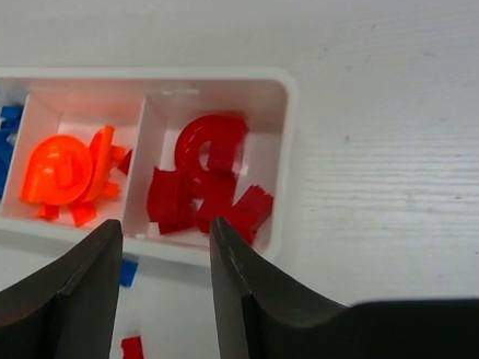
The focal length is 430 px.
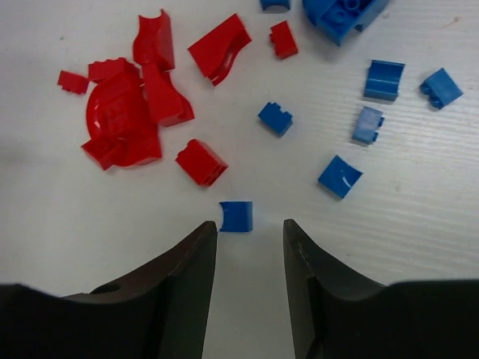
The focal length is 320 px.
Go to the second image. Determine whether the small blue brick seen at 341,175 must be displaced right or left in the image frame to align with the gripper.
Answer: left
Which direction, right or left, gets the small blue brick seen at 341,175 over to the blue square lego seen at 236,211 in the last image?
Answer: left
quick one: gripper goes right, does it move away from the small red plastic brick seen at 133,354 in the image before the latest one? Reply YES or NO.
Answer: YES
